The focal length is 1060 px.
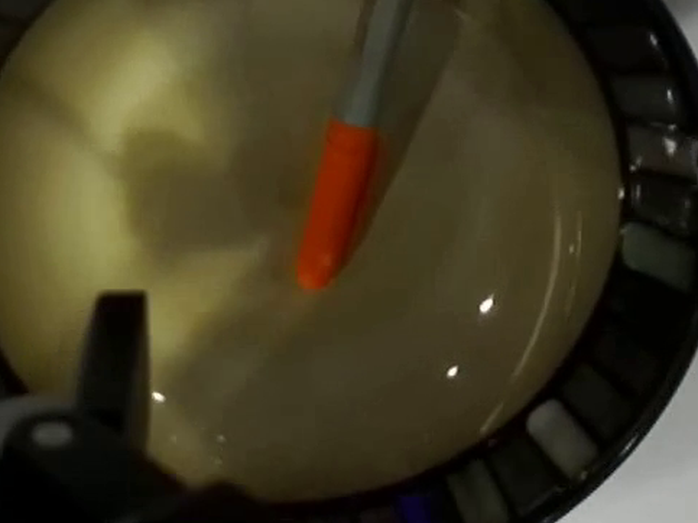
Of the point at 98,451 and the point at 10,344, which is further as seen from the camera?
the point at 10,344

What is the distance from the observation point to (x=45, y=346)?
0.281m

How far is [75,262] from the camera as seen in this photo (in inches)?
11.19

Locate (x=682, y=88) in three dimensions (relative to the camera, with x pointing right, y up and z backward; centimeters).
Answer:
(7.7, 4.1, -25.7)

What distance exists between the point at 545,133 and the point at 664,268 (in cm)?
4.7

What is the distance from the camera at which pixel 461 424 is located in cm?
31.9

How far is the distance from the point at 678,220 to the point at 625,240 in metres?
0.018

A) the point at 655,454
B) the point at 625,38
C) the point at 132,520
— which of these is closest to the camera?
the point at 132,520

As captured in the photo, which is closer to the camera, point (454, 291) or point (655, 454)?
point (454, 291)

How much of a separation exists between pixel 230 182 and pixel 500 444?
0.355ft

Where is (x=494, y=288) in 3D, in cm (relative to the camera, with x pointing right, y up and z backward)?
(4.1, -0.7, -31.4)

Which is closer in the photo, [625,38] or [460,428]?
[625,38]

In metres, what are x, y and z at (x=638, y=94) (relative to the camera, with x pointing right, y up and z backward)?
(0.071, 0.042, -0.270)

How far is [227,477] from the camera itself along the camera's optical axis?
31.4cm

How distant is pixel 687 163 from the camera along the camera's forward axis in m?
0.272

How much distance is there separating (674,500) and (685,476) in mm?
11

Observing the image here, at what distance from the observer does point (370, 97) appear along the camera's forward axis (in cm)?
26.7

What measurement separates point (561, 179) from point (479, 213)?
2.4 centimetres

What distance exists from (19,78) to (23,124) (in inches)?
0.62

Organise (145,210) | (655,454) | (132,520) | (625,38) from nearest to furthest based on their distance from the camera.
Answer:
(132,520) → (625,38) → (145,210) → (655,454)

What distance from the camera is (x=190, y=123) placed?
0.930 ft

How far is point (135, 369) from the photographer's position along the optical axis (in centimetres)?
13.2

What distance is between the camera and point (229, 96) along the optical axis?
282 mm
